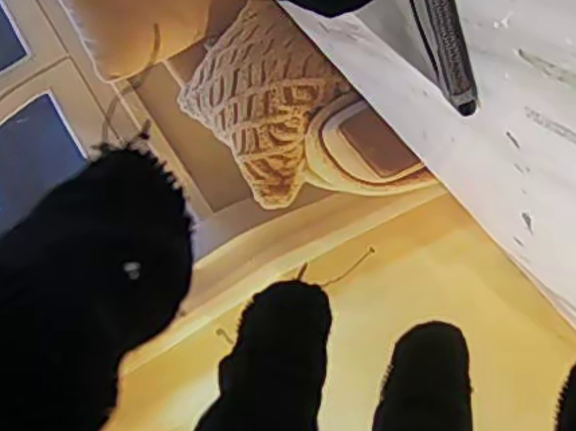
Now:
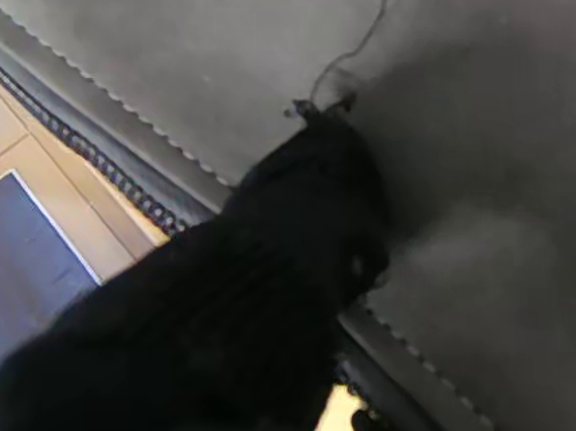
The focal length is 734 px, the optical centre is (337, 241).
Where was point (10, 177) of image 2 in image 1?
[45, 98]
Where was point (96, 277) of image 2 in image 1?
hidden
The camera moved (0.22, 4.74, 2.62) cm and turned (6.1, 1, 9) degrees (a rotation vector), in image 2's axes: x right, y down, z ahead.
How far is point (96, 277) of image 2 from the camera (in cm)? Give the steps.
Match in image 1: hidden, so can't triangulate
Depth by eye ≈ 65.5 cm
